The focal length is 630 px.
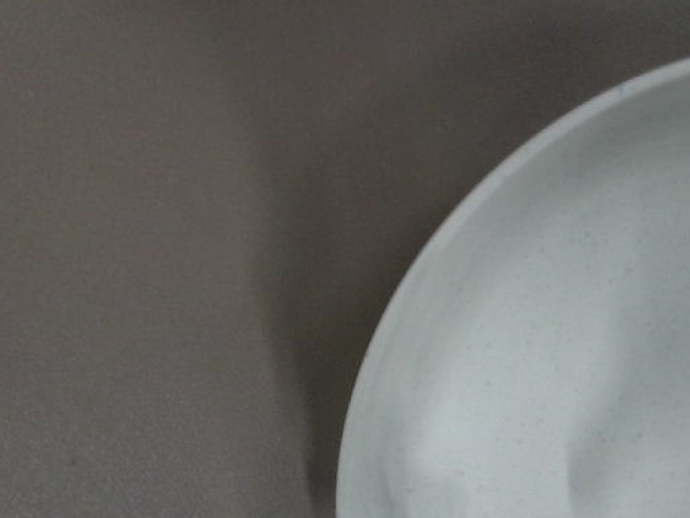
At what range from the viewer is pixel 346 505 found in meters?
0.138

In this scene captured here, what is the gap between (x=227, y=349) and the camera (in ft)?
0.522

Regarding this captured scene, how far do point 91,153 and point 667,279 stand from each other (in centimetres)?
14.4

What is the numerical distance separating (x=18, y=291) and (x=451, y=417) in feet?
0.362

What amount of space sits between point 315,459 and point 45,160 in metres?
0.099

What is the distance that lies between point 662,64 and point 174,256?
12.8 cm

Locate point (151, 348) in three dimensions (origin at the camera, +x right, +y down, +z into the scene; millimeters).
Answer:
(-48, 22, 158)

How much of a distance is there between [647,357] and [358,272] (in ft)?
0.257

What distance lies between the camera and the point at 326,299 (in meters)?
0.158

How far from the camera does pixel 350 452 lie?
0.137 meters

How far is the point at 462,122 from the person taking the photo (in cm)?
15.2

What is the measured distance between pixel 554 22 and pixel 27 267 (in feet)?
0.456

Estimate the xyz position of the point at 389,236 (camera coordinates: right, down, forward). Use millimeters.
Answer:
(11, -6, 156)

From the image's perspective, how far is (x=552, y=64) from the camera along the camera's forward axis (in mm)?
150

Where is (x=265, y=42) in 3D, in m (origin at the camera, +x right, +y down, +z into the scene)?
(-0.018, -0.050, 0.147)

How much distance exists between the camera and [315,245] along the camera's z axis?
15.5 cm

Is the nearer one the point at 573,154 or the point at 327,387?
the point at 573,154

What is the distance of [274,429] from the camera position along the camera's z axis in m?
0.163

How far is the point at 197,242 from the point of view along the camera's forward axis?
0.154 m
